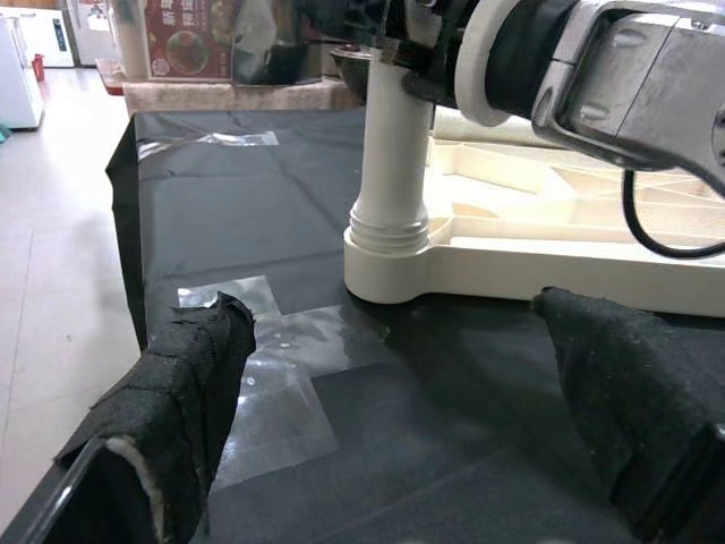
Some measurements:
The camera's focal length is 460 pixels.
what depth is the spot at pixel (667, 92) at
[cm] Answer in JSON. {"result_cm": 14.1}
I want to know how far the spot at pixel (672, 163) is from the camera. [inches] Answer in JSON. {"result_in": 5.8}
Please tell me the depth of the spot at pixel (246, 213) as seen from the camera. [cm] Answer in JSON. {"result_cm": 37.4}
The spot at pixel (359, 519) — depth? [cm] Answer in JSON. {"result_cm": 15.8}
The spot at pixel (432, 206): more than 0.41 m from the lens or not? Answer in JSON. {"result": false}
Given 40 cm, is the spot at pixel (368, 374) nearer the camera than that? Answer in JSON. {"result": true}
